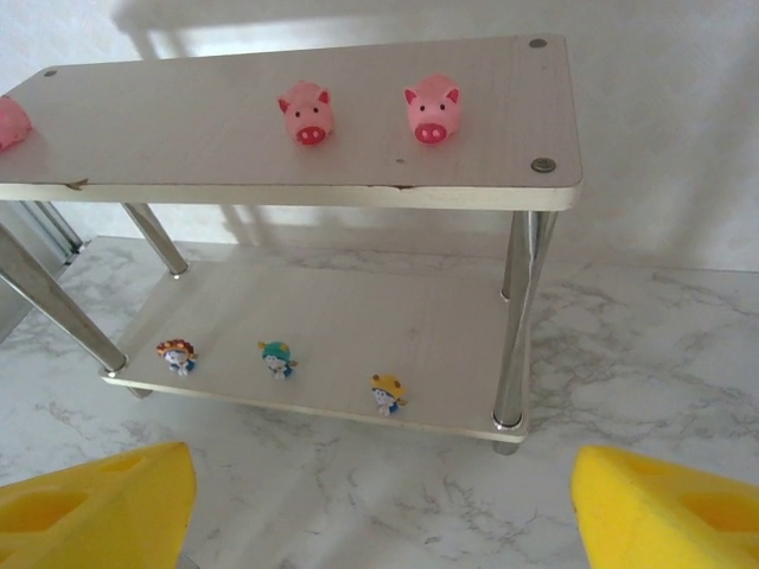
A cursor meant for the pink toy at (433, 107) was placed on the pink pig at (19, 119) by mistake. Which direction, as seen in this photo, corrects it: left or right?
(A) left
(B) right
B
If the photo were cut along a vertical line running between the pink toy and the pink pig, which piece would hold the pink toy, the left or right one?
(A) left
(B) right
B
